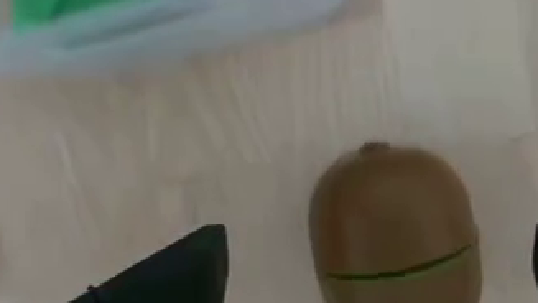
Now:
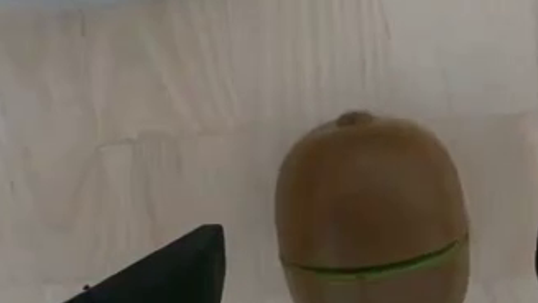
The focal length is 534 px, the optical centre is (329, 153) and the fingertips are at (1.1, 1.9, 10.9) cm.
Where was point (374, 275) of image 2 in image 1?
[395, 279]
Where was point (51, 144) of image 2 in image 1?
[114, 185]
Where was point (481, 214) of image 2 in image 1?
[489, 224]
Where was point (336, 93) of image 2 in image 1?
[356, 127]
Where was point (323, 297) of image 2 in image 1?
[353, 302]
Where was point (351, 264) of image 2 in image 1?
[375, 271]
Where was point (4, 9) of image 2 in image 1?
[75, 77]
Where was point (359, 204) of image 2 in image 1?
[381, 217]
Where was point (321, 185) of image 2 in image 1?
[347, 205]
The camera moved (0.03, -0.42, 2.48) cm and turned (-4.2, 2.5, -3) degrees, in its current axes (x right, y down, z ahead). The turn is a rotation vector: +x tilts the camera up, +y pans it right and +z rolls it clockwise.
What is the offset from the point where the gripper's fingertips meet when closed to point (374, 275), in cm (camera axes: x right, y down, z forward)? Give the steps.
Same point in image 1: (395, 279)
Lens distortion: small
With the camera's turn undone = (395, 279) rotated by (4.2, -2.5, 3) degrees = (365, 240)
Shift in y = 240 - 275 = -35 px
Pixels from centre = 240 - 153 = 87 px
Depth = (focal length * move down - pixels from centre * move ahead) / shift = (534 * (-0.42) - 87 * 2.48) / (-35) = (-224.28 - 215.76) / (-35) = -440.04 / (-35) = 12.6 cm
Right of the camera = (x - centre x) * depth / focal length = (374 - 329) * 12.6 / 534 = 1.1 cm
Down from the camera = (y - centre y) * depth / focal length = (275 - 153) * 12.6 / 534 = 2.9 cm
Offset = (right, down, depth) - fingertips = (1.1, 2.9, 12.6) - (1.1, 1.9, 10.9) = (0.0, 1.0, 1.7) cm
Between the fingers? maybe
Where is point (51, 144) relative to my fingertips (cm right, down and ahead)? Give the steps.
Same point in image 1: (114, 185)
Lens distortion: small
With the camera's turn undone = (114, 185) rotated by (4.2, -2.5, 3) degrees = (86, 134)
Shift in x = 86 - 51 = 35 px
Pixels from centre = 86 - 329 = -243 px
Depth = (focal length * move right - pixels from centre * move ahead) / shift = (534 * 0.03 - (-243) * 2.48) / 35 = (16.02 - (-602.64)) / 35 = 618.66 / 35 = 17.7 cm
Right of the camera = (x - centre x) * depth / focal length = (51 - 329) * 17.7 / 534 = -9.2 cm
Down from the camera = (y - centre y) * depth / focal length = (144 - 153) * 17.7 / 534 = -0.3 cm
Offset = (right, down, depth) - fingertips = (-9.2, -0.3, 17.7) - (1.1, 1.9, 10.9) = (-10.3, -2.2, 6.8) cm
Between the fingers? no
